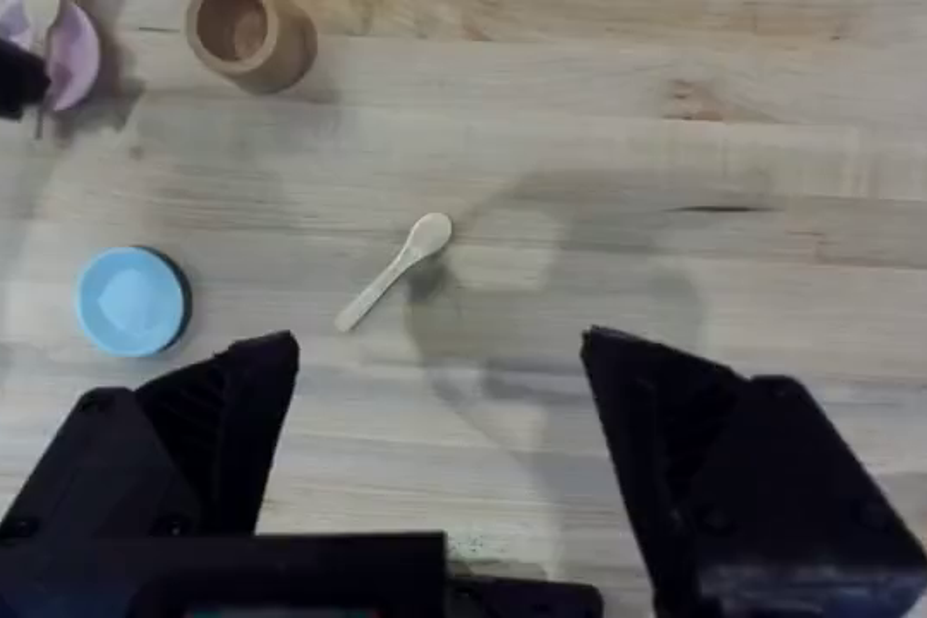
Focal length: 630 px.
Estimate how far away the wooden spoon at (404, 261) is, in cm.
44.3
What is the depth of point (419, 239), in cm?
43.6
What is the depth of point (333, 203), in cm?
43.9
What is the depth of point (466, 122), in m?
0.428
